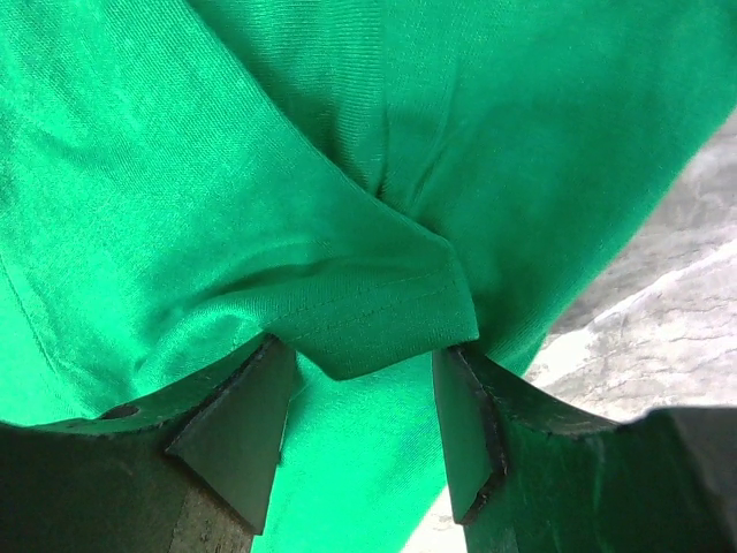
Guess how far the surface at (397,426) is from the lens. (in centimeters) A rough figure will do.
17 cm.
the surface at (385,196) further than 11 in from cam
No.
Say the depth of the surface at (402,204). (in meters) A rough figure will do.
0.12 m.
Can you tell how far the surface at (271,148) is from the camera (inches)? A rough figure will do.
5 in.
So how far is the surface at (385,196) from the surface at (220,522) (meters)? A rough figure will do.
0.08 m.
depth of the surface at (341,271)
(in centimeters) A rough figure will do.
13 cm.
